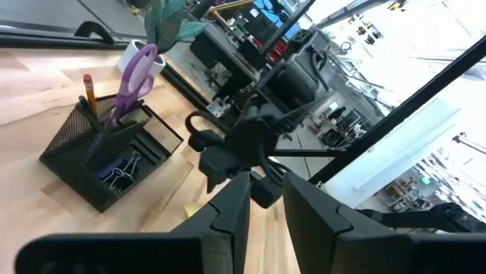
finger alignment to the pencil: Left by 0.169 meters, up by 0.028 meters
the organizer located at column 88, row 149 distance (gripper tips): 0.297 meters
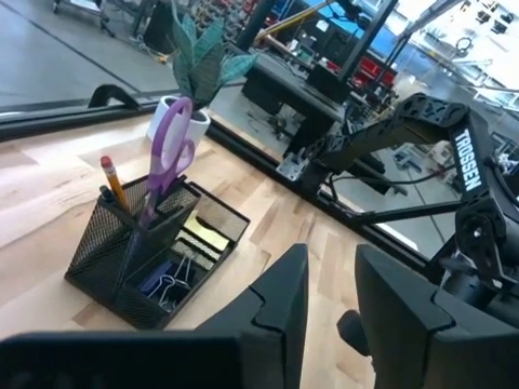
finger alignment to the organizer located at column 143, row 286: Left by 0.170 meters, down by 0.148 meters
the pencil distance (gripper tips): 0.246 meters
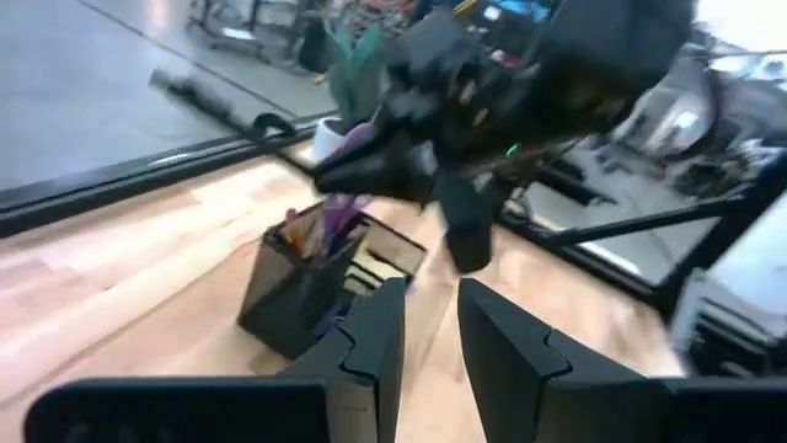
the organizer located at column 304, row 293 distance (gripper tips): 0.243 meters
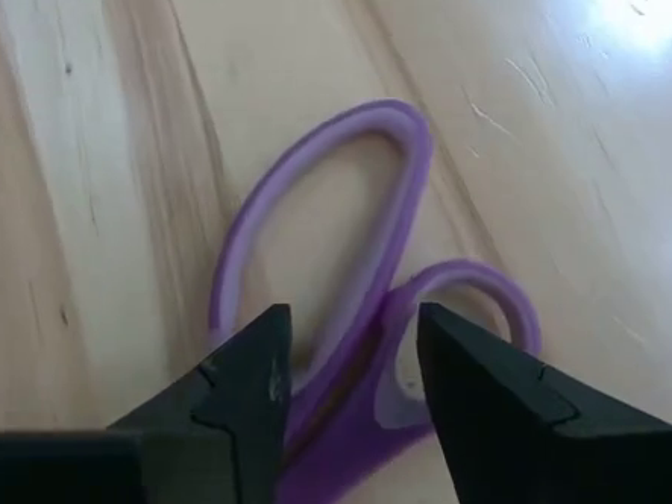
the scissors distance (gripper tips): 0.019 meters
